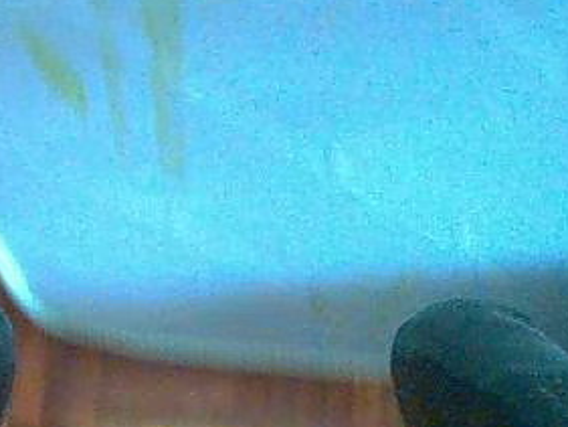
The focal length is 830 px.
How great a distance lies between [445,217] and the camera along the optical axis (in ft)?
1.44

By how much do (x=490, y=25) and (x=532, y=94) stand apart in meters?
0.05

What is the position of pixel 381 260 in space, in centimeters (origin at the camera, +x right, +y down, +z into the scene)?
(5.6, 2.8, 50.0)

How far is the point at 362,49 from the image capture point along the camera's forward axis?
305 mm

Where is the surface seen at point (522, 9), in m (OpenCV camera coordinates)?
(0.075, -0.064, 0.285)

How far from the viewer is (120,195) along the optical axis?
42.5cm

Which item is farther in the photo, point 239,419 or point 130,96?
point 239,419

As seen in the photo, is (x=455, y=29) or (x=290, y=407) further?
(x=290, y=407)

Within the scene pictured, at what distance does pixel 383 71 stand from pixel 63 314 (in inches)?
15.95

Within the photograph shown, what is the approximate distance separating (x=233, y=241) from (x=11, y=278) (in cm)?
17.8

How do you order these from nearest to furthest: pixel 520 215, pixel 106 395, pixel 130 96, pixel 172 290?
1. pixel 130 96
2. pixel 520 215
3. pixel 172 290
4. pixel 106 395

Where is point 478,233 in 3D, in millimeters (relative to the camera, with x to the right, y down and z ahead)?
(101, 12, 458)

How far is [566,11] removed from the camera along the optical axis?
286 millimetres

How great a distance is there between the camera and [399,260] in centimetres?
49.8

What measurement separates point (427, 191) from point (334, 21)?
0.14 meters

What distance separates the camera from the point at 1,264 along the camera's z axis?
0.53 metres

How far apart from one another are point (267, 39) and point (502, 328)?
8.62 inches

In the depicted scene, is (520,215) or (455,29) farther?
(520,215)

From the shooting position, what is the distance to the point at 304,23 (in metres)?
0.29

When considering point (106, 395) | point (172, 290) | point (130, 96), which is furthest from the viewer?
point (106, 395)

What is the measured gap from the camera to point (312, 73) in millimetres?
320

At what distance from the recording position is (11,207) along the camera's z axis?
0.44m

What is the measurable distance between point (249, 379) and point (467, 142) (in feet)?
1.37
